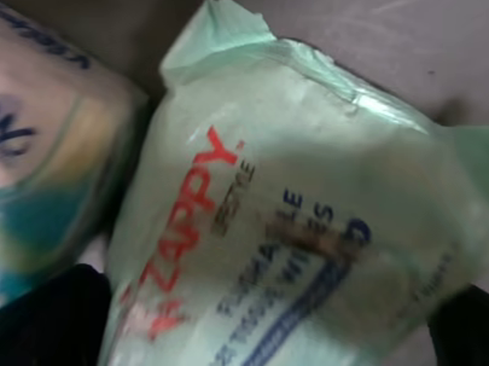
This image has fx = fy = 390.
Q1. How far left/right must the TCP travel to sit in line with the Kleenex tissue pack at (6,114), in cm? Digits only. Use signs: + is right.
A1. -4.3

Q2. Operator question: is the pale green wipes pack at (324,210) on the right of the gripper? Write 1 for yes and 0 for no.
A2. 1

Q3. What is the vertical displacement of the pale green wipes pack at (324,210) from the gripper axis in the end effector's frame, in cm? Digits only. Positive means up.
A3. +3.3

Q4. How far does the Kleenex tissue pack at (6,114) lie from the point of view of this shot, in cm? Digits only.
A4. 6.6

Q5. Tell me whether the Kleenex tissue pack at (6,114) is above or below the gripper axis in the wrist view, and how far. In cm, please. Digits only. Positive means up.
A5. +4.9

